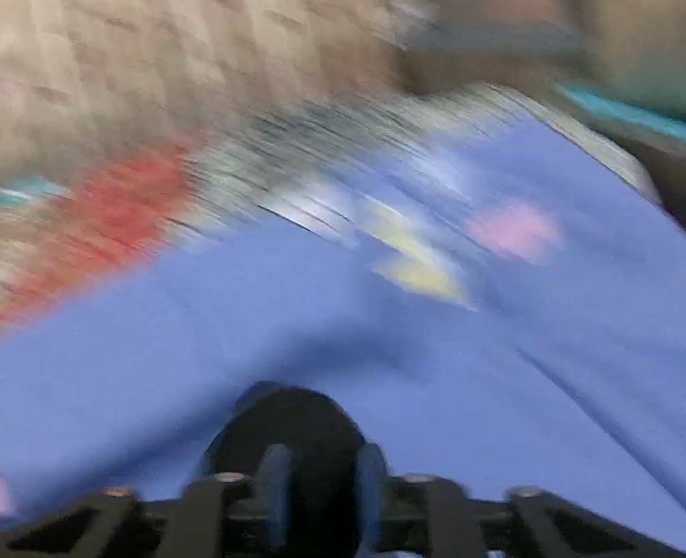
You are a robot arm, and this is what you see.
Where along the depth axis is the surface at 330,286, counting from the camera? A rough figure will do. Say it as you would aloud. Forty-six centimetres
Say which is nearer to the lens: the surface at 56,538 or the surface at 39,397. The surface at 56,538
What's the z-distance of the surface at 548,209 from the camera? A rough figure will do. Say it as you would aloud. Forty-nine centimetres
Determine whether the surface at 475,243 is located at a distance greater than 100 centimetres from the camera. No
Pick the farther one: the surface at 294,136 or the surface at 150,368. The surface at 294,136
Distance, the surface at 330,286 to the surface at 56,538? A rough figure will do. Say it as you would aloud. Forty centimetres
Distance between the surface at 475,243 and the surface at 548,209 please
A rough figure will do. Say it as you would aloud. Nine centimetres
